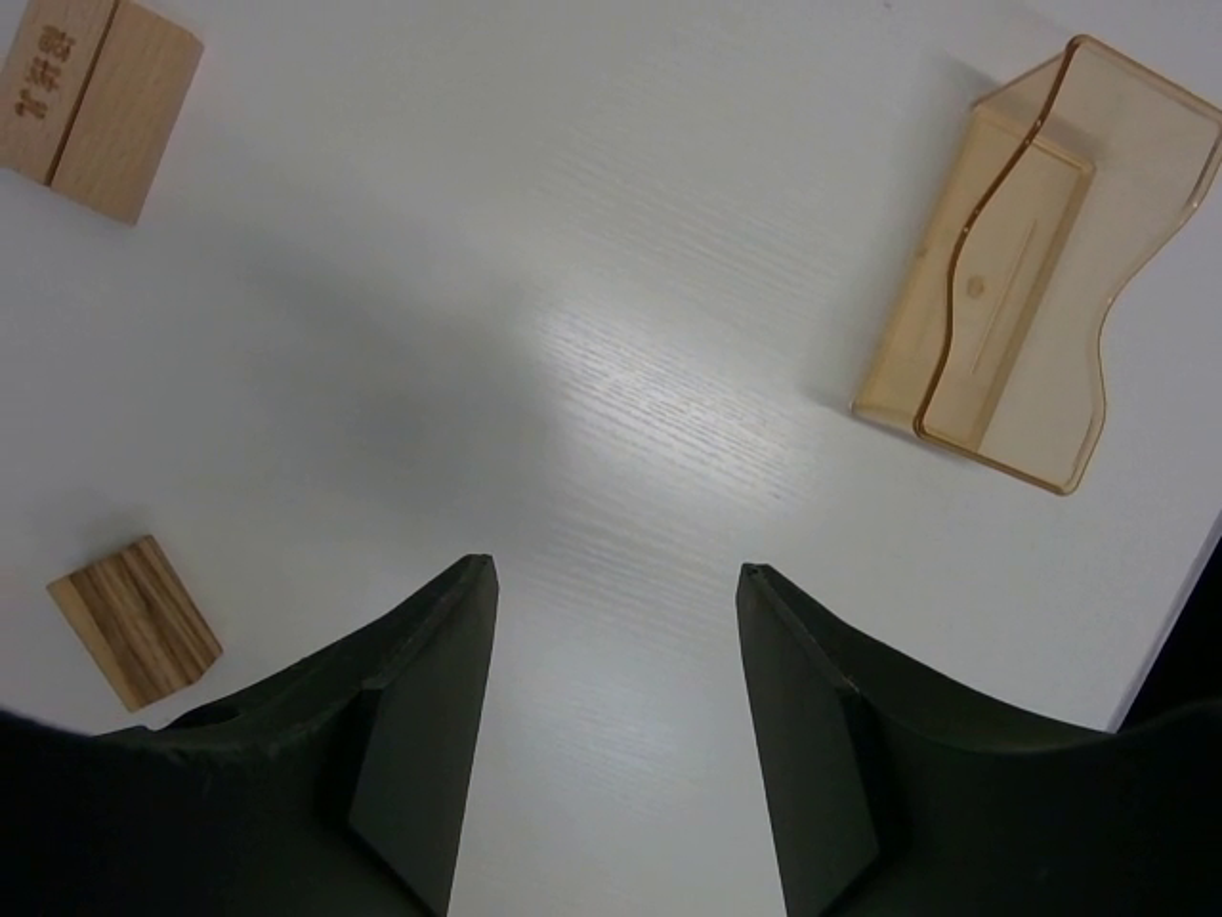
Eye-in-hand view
> Judging by the image, which way, down or up, should the amber box seen at column 1003, row 316 go to reach the striped block seen at column 130, row 621?
down
> To put the striped block seen at column 130, row 621 where the amber box seen at column 1003, row 316 is, should it go right or left in the photo?
right
